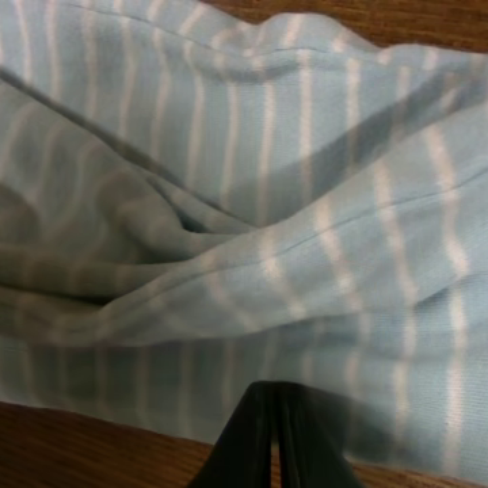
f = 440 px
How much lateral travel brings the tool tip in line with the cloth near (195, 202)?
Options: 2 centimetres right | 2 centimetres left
2 centimetres left
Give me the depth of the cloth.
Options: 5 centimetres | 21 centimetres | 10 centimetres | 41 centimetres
10 centimetres
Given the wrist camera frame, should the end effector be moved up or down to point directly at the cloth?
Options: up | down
up
